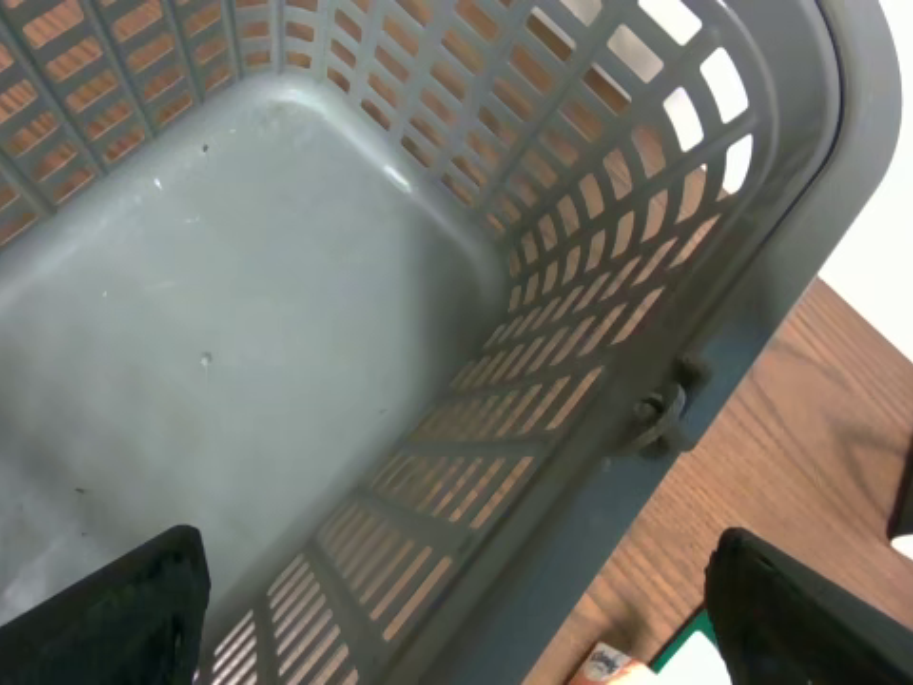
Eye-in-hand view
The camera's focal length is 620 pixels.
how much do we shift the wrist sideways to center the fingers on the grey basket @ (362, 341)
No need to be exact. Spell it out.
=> Left by six centimetres
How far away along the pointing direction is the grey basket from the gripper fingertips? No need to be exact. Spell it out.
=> Twenty-eight centimetres
